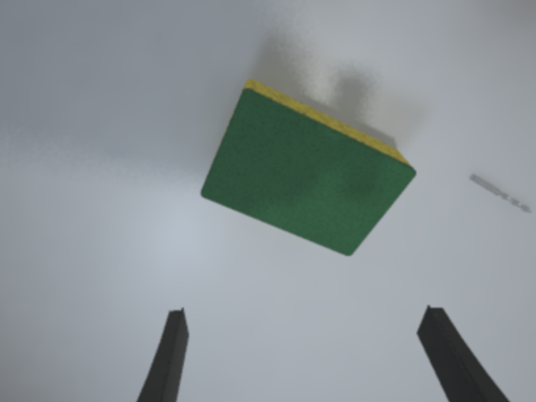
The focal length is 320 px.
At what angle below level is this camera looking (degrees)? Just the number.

60

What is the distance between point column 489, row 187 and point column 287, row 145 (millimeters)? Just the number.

138

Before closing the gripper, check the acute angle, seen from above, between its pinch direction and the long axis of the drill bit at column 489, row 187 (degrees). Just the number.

29

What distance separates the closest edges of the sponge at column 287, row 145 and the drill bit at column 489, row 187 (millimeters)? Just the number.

51

